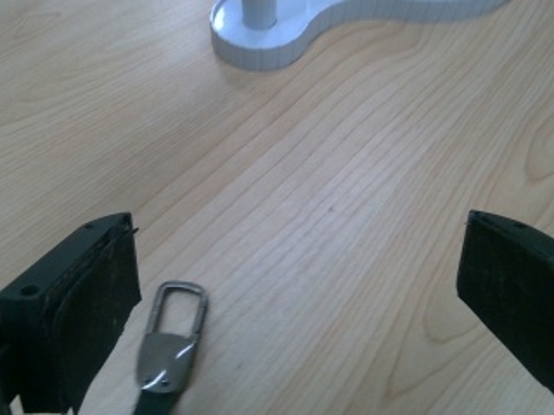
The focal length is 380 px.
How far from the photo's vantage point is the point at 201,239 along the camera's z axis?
0.168 m

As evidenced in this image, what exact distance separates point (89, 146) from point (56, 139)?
0.019 meters

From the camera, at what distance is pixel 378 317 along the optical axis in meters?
0.157

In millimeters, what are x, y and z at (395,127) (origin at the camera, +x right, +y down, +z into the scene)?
(62, -43, 203)

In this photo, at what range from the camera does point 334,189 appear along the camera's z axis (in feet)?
0.603

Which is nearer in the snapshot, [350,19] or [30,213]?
[30,213]

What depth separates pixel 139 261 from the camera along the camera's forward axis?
16.2 cm

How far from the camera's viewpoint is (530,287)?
78 mm

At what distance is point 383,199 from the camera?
18.2cm

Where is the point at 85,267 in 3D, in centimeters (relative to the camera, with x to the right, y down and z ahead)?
(-3.7, 1.2, 7.0)

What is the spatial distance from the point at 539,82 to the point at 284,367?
0.213 m

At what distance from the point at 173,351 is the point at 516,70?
0.789 feet

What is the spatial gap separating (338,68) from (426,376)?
16.5 cm

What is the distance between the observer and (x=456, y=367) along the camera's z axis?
14.9cm

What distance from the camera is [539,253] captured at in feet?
0.249

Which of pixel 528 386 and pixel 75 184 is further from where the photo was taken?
pixel 75 184

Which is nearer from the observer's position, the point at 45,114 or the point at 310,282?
the point at 310,282

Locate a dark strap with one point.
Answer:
(172, 341)
